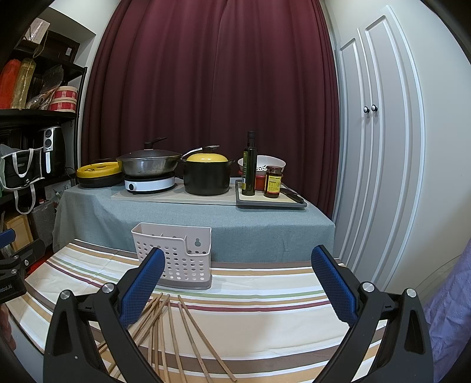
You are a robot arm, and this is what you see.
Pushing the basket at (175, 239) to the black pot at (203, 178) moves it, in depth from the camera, farther
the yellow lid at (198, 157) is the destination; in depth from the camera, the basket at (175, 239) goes farther
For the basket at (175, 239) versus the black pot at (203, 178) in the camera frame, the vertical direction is down.
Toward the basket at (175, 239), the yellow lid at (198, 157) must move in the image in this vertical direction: down.
